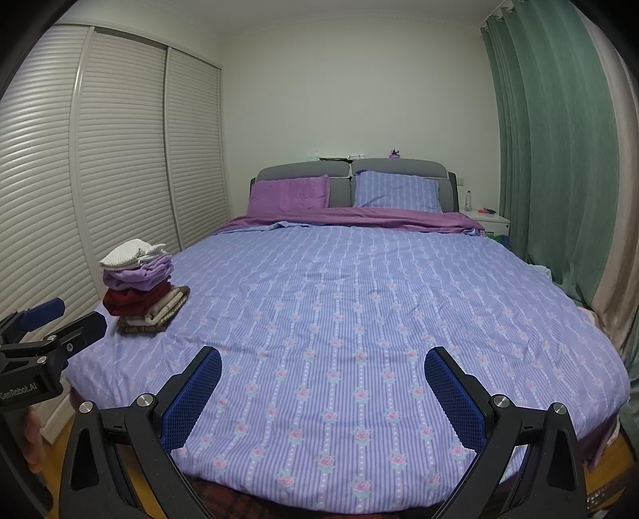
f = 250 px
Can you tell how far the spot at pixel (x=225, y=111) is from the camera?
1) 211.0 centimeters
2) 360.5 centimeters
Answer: 1) 211.0 centimeters
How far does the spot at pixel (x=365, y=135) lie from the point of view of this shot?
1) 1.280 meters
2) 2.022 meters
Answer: 2) 2.022 meters
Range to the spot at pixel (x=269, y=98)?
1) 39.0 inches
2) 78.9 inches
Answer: 2) 78.9 inches
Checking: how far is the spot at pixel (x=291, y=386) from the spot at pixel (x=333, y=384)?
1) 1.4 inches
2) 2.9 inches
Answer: 2) 2.9 inches
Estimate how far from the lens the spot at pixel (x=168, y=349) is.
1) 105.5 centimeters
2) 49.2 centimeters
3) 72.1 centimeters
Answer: 2) 49.2 centimeters
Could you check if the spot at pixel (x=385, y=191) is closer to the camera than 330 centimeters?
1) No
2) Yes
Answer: 2) Yes
